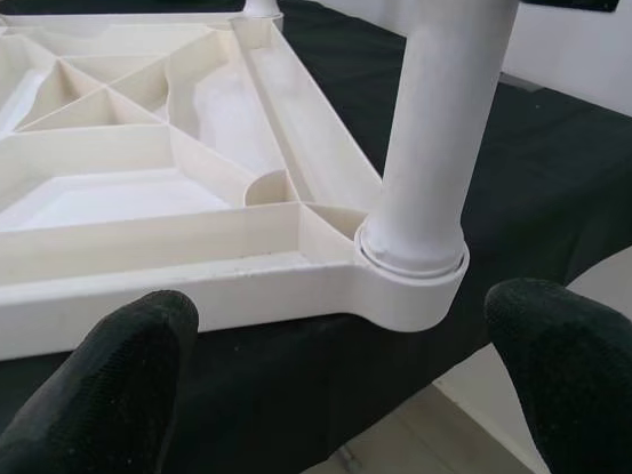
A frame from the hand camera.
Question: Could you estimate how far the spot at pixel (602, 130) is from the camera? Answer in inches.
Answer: 19.2 inches

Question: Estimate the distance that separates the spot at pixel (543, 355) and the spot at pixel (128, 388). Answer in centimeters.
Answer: 6.8 centimeters

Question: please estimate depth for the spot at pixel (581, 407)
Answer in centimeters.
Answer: 7.1 centimeters

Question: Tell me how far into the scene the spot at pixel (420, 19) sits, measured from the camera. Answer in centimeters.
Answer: 17.8 centimeters

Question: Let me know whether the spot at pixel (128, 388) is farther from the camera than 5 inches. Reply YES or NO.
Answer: NO

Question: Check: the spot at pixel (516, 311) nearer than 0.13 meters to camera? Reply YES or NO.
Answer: YES

